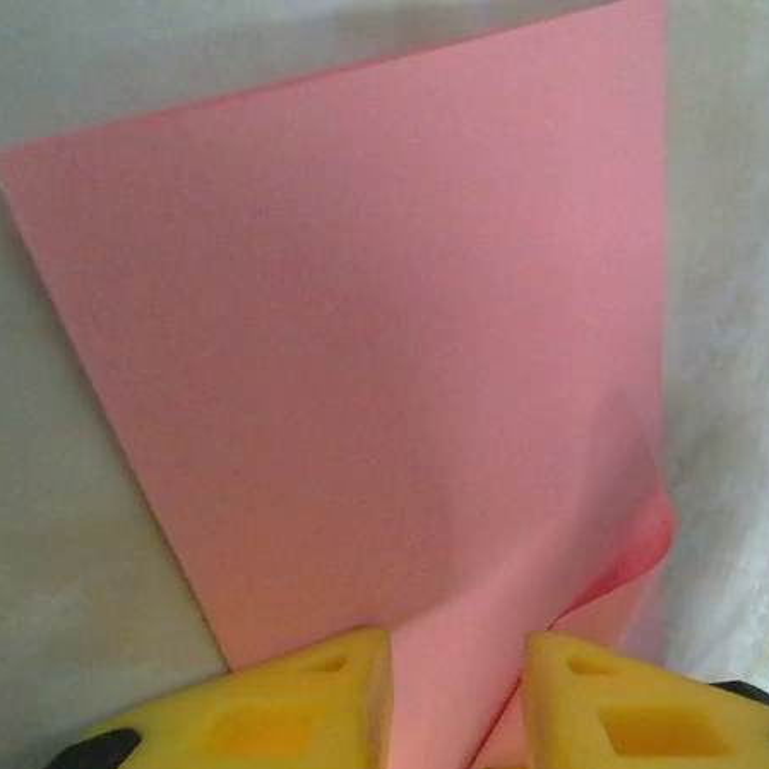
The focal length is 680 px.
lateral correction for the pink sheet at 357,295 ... Left 0.011 m
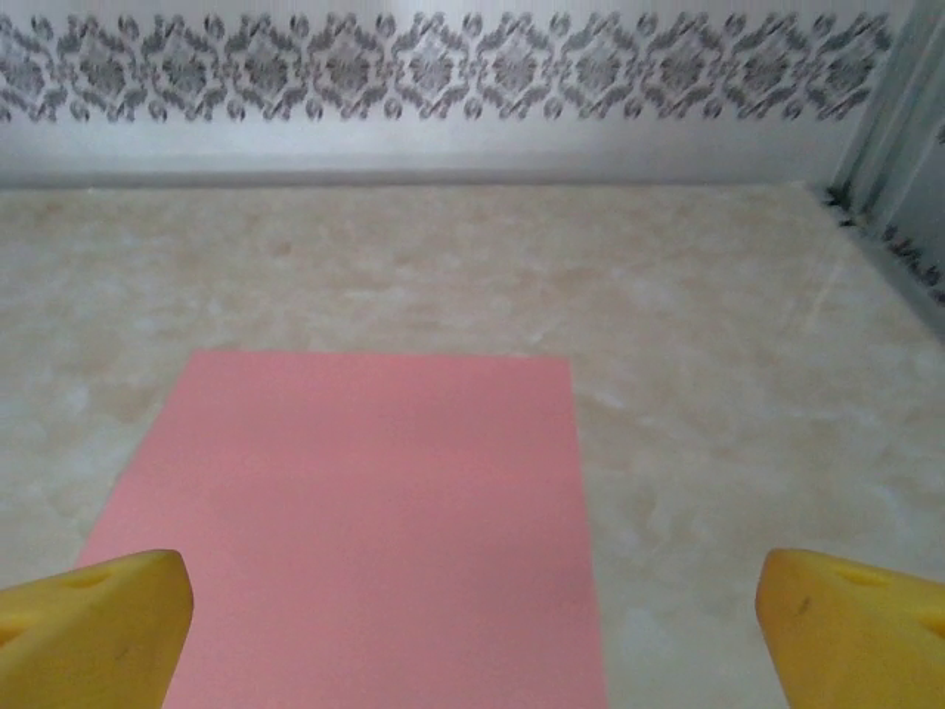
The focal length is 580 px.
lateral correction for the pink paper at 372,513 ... Left 0.040 m
